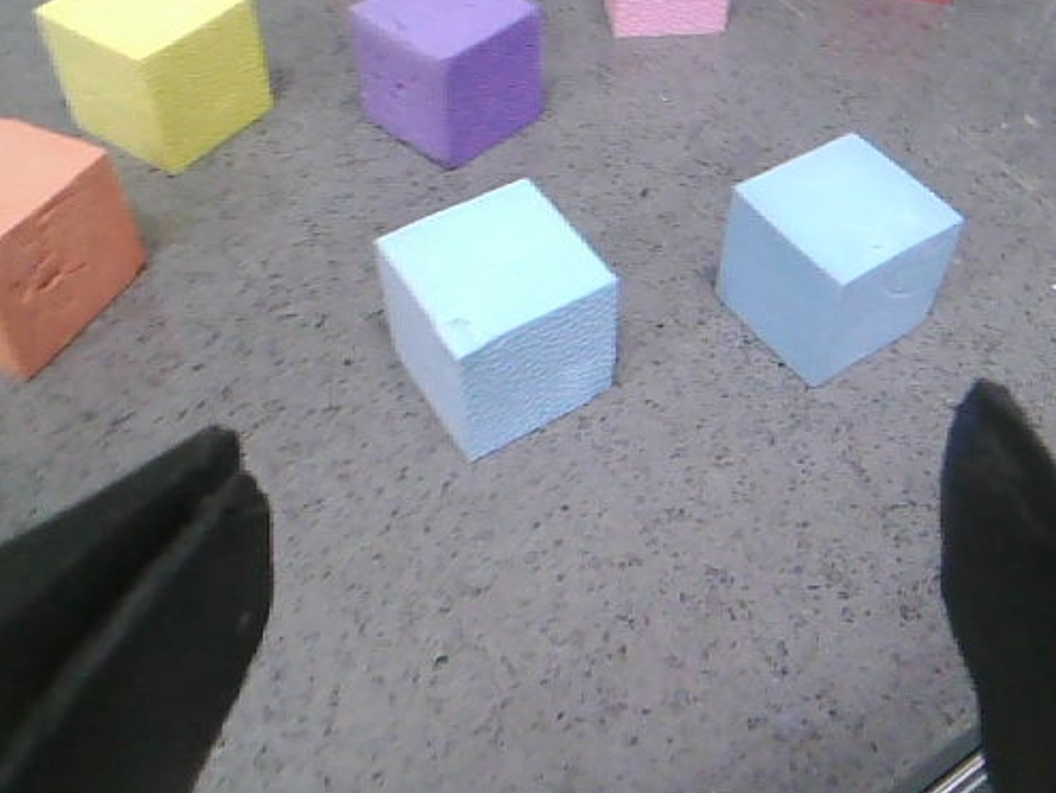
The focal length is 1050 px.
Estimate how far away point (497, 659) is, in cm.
31.6
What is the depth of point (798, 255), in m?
0.36
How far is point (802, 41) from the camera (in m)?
0.55
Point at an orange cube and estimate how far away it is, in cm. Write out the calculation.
Position in the image: (41, 234)
Edges: (44, 131), (44, 364)
Span in pixels = 364 - 131 = 233 px
True span ≈ 8.4 cm
Distance = focal length * true span / span in pixels = 1050 * 8.4 / 233 = 37.9 cm
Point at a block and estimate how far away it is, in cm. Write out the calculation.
Position in the image: (839, 244)
Edges: (752, 329), (907, 175)
Span in pixels = sqrt((907 - 752)^2 + (329 - 175)^2) = 218 px
True span ≈ 8.1 cm
Distance = focal length * true span / span in pixels = 1050 * 8.1 / 218 = 39.0 cm
